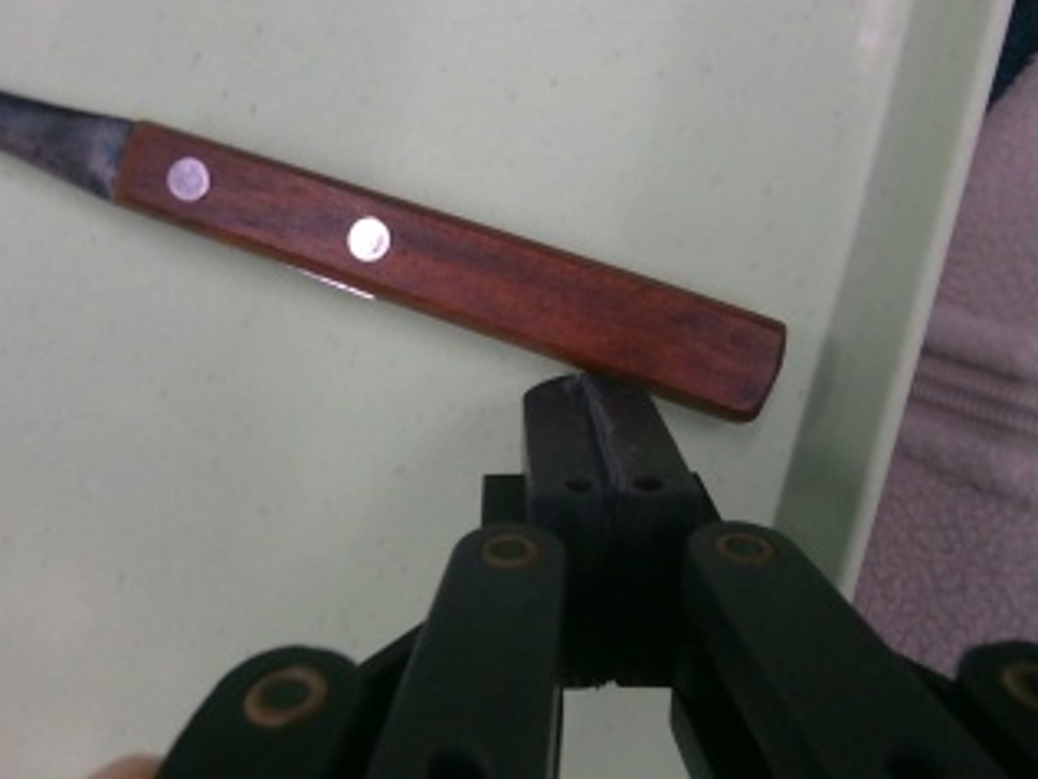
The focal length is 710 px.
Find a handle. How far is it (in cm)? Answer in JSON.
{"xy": [587, 312], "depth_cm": 10.2}
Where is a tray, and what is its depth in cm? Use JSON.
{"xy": [165, 443], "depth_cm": 12.2}
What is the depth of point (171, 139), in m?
0.111
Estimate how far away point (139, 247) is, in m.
0.121
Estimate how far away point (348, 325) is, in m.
0.121
